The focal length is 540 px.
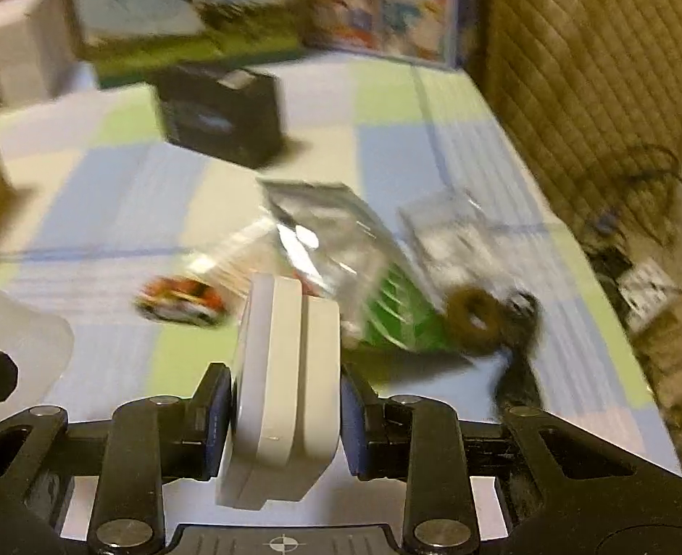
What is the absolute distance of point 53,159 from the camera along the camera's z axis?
509 mm

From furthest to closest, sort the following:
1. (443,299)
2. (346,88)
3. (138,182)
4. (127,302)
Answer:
(346,88) → (138,182) → (127,302) → (443,299)

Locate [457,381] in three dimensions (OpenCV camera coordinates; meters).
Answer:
(0.070, 0.062, 0.312)

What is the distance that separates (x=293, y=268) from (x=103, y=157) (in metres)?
0.279

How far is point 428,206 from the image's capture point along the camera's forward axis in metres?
0.390

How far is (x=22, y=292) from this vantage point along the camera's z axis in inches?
14.58

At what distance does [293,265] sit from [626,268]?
0.639 meters

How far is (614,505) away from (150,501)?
0.061m

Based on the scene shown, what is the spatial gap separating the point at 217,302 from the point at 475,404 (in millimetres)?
174

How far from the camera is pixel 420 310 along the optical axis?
0.322 metres

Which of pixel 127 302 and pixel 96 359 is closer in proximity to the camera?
pixel 96 359

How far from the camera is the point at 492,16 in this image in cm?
65.4

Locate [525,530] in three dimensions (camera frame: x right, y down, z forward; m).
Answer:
(0.023, 0.031, 0.059)

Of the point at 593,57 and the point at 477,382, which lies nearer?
the point at 477,382

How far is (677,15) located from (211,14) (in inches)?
27.93

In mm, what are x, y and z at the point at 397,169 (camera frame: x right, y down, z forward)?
(51, -96, 474)

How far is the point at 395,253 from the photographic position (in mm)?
344

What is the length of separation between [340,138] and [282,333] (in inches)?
16.23

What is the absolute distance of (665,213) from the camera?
0.877m

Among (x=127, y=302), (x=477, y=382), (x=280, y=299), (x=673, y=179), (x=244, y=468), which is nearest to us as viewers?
(x=244, y=468)

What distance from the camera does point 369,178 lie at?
1.528ft

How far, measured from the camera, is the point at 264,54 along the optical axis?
2.091 feet

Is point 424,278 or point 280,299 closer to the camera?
point 280,299
